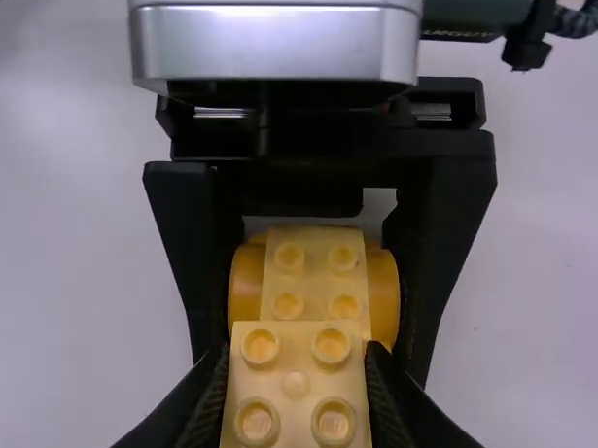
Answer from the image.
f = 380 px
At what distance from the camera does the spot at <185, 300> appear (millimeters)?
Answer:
Around 110 mm
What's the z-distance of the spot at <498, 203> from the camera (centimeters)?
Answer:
Around 19 cm
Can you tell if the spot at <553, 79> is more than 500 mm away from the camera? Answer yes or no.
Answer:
No
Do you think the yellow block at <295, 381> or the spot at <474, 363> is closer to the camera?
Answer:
The yellow block at <295, 381>
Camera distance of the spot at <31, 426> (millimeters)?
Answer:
Around 126 mm
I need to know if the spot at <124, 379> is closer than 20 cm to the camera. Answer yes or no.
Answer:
Yes
